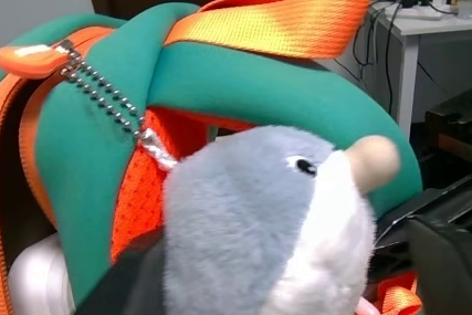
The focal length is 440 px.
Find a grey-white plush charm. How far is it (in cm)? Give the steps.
Pixel: (268, 213)
Edge pixels: (167, 257), (366, 271)
Apparent span = √((366 − 167)² + (271 − 257)²) = 199 px
True span ≈ 5.3 cm
Distance = focal length × true span ÷ apparent span = 440 × 5.3 ÷ 199 = 11.7 cm
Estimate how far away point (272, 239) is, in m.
0.11
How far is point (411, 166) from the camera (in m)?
0.17
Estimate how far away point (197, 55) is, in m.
0.14
